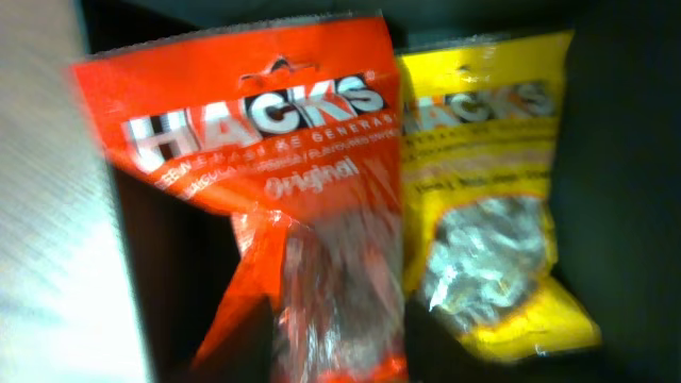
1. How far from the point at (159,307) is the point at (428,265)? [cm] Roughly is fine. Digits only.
11
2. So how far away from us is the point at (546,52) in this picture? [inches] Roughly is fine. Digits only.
7
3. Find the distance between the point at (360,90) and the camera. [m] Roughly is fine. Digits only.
0.12
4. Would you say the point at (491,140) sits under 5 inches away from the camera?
No.
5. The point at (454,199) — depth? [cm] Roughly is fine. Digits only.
16
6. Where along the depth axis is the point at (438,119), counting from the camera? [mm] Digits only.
161
